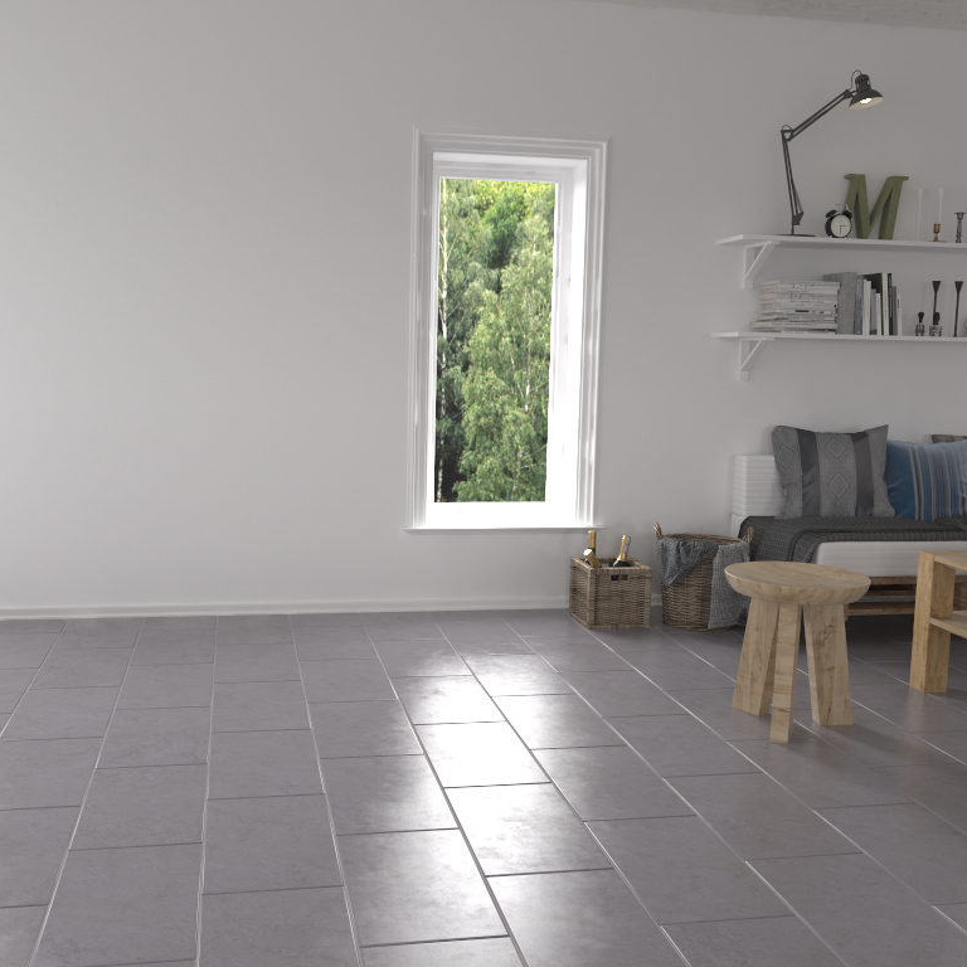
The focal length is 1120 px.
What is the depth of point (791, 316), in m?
5.01
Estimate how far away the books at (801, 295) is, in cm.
500.6
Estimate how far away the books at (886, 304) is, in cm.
502.7
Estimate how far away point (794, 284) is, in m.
4.96
